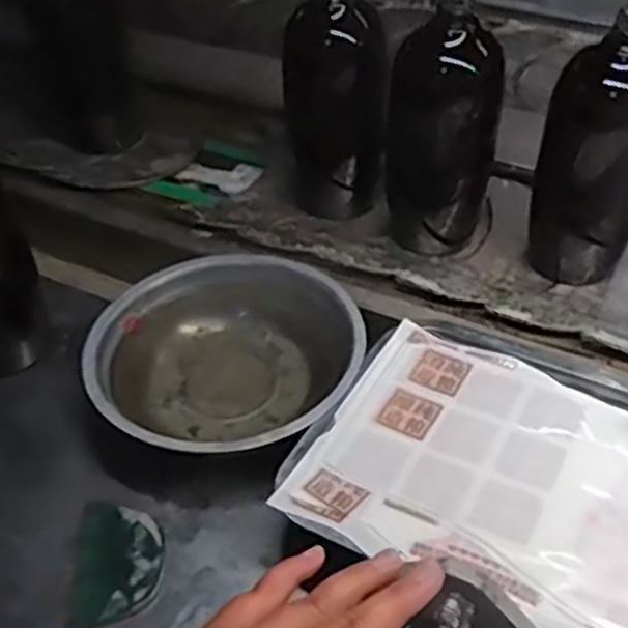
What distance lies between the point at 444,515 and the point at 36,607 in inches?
10.52

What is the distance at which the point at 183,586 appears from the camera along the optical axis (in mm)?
505

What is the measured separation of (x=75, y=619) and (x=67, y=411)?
0.190 m

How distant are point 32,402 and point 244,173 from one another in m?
0.321

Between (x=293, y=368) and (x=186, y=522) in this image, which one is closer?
(x=186, y=522)

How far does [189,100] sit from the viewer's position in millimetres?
858

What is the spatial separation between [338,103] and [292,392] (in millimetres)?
255

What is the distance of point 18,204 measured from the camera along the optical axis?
695mm

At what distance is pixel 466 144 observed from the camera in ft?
2.120

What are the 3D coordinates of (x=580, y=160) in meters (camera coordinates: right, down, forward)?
(0.197, -0.112, 0.607)

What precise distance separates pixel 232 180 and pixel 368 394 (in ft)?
1.145

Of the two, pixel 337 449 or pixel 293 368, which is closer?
pixel 337 449

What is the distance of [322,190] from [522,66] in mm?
327

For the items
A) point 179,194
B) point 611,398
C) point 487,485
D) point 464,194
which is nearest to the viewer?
point 487,485

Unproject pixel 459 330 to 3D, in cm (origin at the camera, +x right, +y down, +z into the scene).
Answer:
(11.0, 1.3, 60.9)

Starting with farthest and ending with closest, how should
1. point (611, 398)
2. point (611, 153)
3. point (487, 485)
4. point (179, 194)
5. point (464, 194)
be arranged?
point (179, 194), point (464, 194), point (611, 153), point (611, 398), point (487, 485)

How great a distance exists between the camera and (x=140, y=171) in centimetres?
82.2

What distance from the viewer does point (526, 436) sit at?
1.699 ft

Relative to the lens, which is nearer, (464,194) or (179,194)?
(464,194)

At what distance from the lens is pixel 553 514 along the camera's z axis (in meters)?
0.471

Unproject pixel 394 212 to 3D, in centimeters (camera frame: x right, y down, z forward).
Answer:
(7.0, -8.7, 71.6)

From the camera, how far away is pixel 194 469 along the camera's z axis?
0.566 meters

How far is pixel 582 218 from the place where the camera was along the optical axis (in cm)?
63.6
